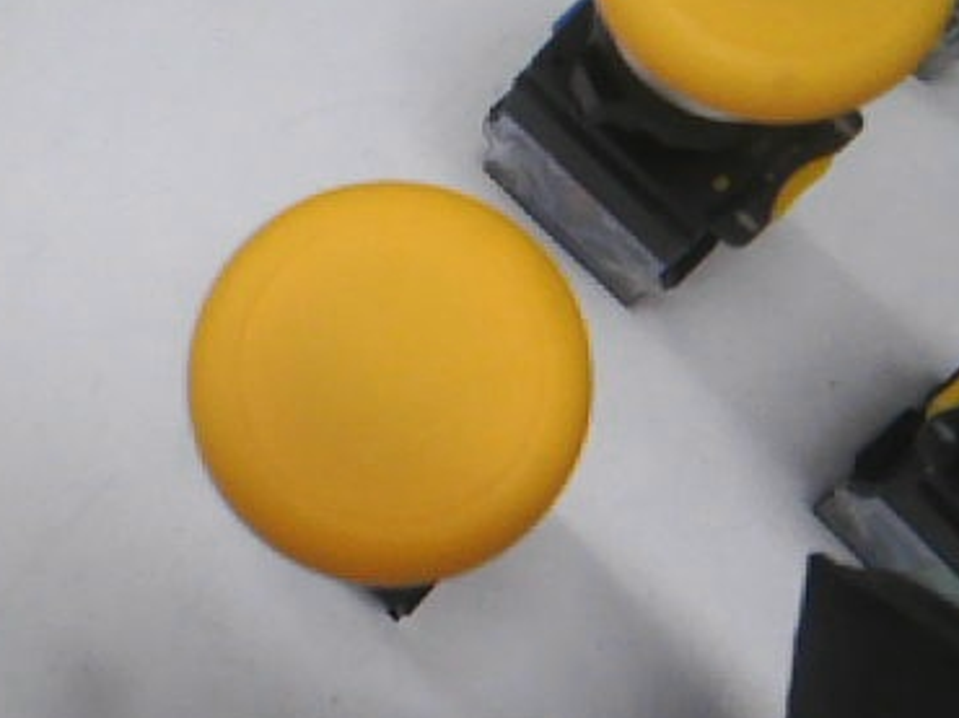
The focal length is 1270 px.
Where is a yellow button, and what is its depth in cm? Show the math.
Pixel: (392, 356)
Endpoints: (190, 384), (589, 384)
Size in pixels = 589 − 190 = 399 px
Actual size ≈ 3.7 cm
Distance from the camera = focal length × actual size / size in pixels = 1270 × 3.7 / 399 = 11.8 cm
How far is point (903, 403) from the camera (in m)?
0.20
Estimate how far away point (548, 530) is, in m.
0.19
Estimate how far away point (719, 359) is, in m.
0.20
